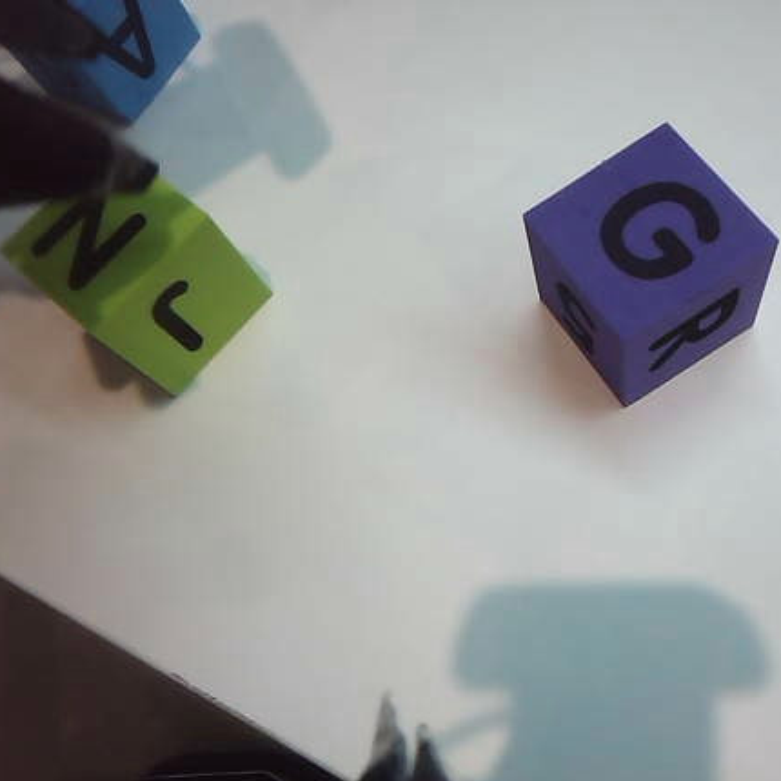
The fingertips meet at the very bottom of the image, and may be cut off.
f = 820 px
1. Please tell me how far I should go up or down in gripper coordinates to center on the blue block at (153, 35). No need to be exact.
up 45 millimetres
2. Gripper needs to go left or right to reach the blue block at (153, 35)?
left
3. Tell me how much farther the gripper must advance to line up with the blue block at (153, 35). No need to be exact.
roughly 295 millimetres
